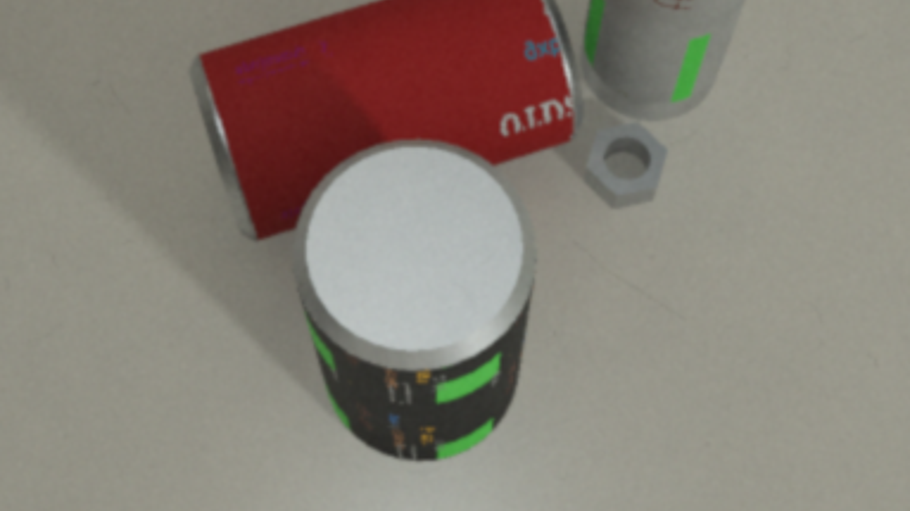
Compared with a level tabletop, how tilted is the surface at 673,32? Approximately 90 degrees.
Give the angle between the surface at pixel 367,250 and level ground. Approximately 0 degrees.
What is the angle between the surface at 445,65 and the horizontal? Approximately 17 degrees.
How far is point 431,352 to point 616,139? Approximately 6.5 inches.
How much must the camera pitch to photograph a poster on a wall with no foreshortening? Approximately 70 degrees.
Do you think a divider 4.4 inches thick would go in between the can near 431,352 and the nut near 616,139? No.
